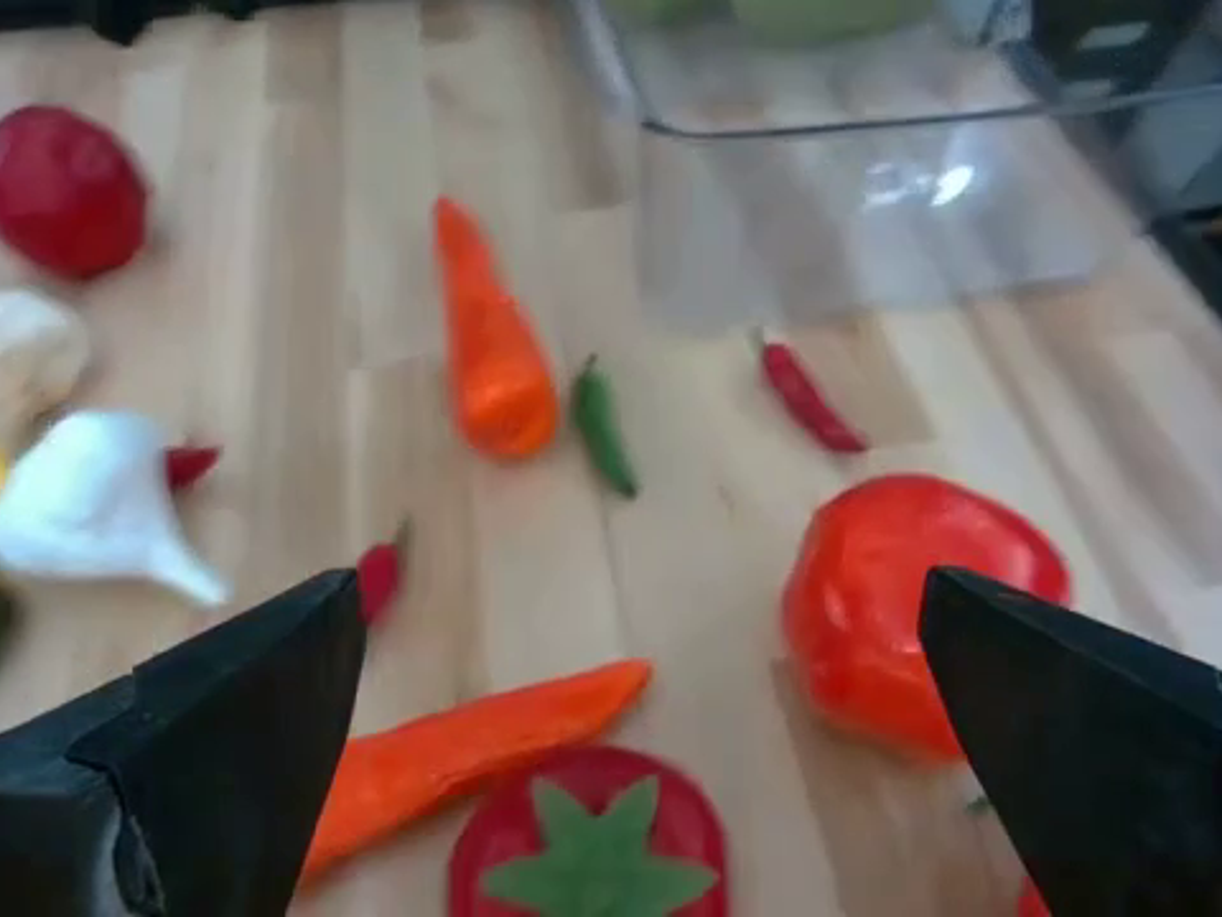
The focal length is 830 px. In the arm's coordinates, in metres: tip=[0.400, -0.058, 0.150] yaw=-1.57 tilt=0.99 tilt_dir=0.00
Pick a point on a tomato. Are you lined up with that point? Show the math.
Tomato: at (591, 841)
Going straight down, the gripper lands at: (615, 796)
Offset right in the image ≈ -0.005 m
Offset up in the image ≈ -0.009 m
Image right, in the arm's axes = (cos(yaw), sin(yaw)) = (cos(-1.57), sin(-1.57)) = (0.001, -1.000)
Image up, in the arm's axes = (-sin(yaw), cos(yaw)) = (1.000, 0.001)
Move = offset right × image right + offset up × image up = -0.005 × (0.001, -1.000) + (-0.009) × (1.000, 0.001) = (-0.009, 0.005) m
Target = tip + move = (0.400, -0.058) + (-0.009, 0.005) = (0.391, -0.053) m
Distance to move = √((-0.009)² + 0.005²) = 0.010 m
Lined up (within 0.02 m)? 0.010 < 0.02, so yes
